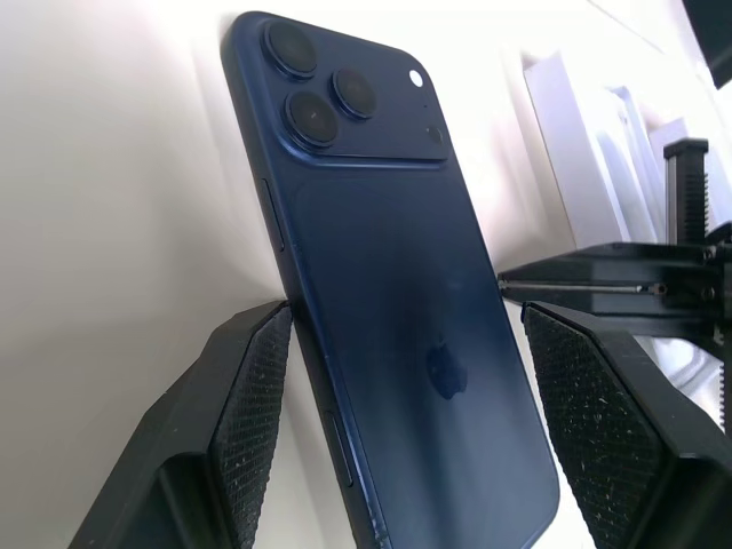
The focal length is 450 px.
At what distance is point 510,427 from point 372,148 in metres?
0.091

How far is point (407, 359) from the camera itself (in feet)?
0.376

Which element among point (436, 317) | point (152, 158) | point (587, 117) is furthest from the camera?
point (587, 117)

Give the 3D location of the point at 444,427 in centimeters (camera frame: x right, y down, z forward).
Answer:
(2.0, 4.0, 11.7)

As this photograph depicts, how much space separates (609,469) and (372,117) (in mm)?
104

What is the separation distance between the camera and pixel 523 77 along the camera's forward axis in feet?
0.771

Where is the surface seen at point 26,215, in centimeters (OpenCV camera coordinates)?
(-6.3, -1.1, 8.2)

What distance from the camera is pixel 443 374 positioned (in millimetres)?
122

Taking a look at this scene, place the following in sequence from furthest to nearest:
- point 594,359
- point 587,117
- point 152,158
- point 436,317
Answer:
point 587,117, point 436,317, point 152,158, point 594,359

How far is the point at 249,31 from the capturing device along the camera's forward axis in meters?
0.109

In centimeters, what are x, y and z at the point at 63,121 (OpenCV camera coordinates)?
(-6.2, -3.1, 8.9)

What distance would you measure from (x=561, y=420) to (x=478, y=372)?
0.045 metres

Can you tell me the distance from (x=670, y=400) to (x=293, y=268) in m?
0.073

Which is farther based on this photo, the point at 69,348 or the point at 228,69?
the point at 228,69

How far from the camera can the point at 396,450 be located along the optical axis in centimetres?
10.4

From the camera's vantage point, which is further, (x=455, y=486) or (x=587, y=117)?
(x=587, y=117)

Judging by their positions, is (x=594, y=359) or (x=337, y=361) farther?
(x=337, y=361)

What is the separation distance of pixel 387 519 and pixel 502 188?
0.468ft

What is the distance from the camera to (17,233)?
0.080 meters

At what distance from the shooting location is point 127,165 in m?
0.095

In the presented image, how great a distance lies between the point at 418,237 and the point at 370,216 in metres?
0.018

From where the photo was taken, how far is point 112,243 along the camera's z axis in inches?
3.53

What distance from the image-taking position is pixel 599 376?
7.1 cm
